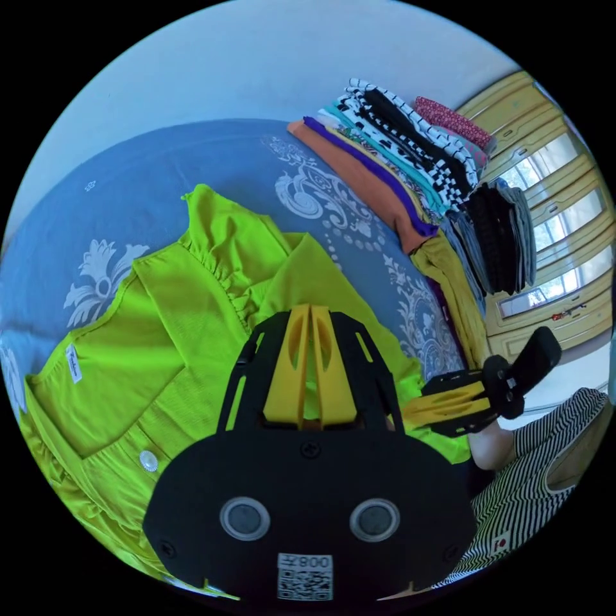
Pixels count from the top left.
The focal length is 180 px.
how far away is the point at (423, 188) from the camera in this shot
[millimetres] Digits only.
323

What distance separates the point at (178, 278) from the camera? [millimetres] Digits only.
185

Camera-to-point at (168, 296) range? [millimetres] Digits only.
170

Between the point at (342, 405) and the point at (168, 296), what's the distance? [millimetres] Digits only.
215

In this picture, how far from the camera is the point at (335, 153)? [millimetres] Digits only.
383

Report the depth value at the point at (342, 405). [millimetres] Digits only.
66

